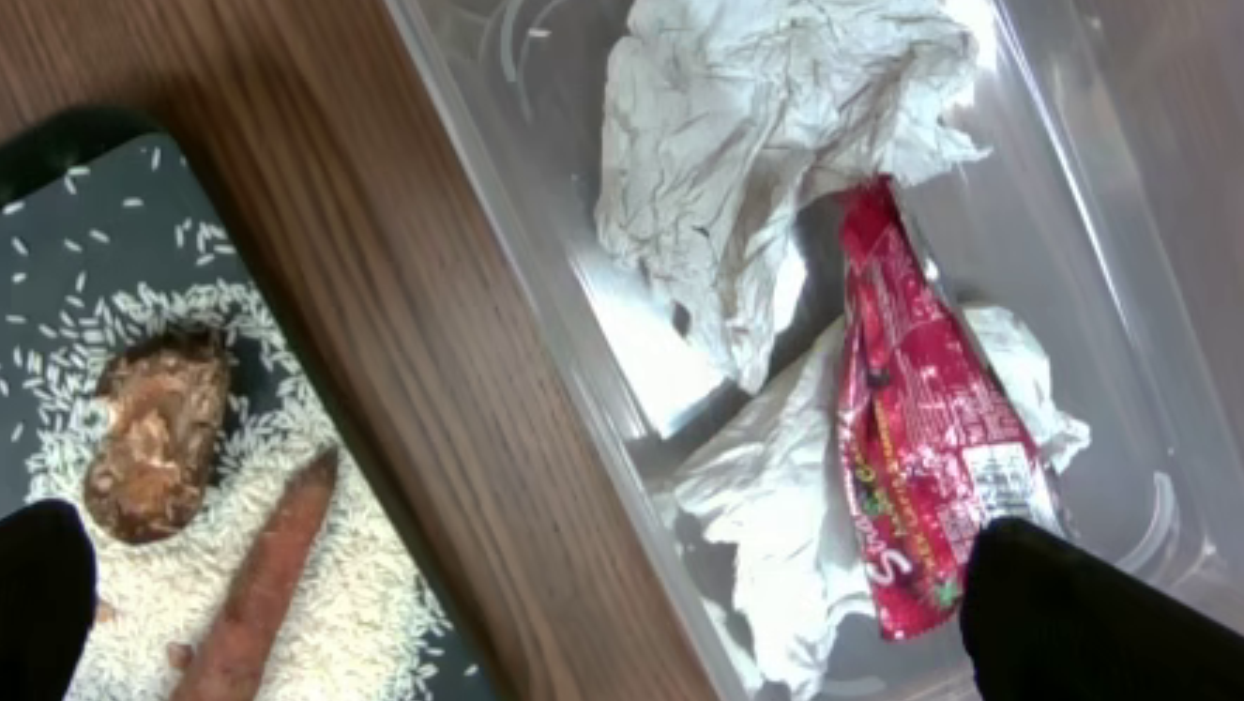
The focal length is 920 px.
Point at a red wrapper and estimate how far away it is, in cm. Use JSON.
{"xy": [944, 471], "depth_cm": 27.2}
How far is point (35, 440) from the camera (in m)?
0.30
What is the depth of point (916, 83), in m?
0.27
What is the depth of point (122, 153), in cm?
29.0
